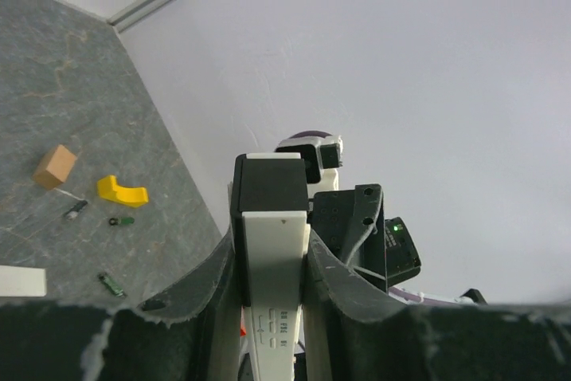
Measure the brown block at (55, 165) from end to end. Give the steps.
True span: about 5.3 cm
Edge pixels: (43, 186), (66, 148)
Apparent span = sqrt((66 - 43)^2 + (186 - 148)^2) = 44 px
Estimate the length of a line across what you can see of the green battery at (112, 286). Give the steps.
True span: about 4.2 cm
Edge pixels: (99, 273), (122, 296)
Apparent span = sqrt((122 - 99)^2 + (296 - 273)^2) = 33 px
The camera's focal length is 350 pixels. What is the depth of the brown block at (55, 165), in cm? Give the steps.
Distance from the camera = focal length * true span / apparent span = 350 * 5.3 / 44 = 42.2 cm
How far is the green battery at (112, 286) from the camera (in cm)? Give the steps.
Distance from the camera = focal length * true span / apparent span = 350 * 4.2 / 33 = 44.5 cm
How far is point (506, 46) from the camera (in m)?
0.691
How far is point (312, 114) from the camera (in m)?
0.770
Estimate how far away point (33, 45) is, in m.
0.479
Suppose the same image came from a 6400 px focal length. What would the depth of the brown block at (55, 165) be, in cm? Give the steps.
Distance from the camera = focal length * true span / apparent span = 6400 * 5.3 / 44 = 770.9 cm
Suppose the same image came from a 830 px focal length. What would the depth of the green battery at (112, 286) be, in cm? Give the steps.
Distance from the camera = focal length * true span / apparent span = 830 * 4.2 / 33 = 105.6 cm
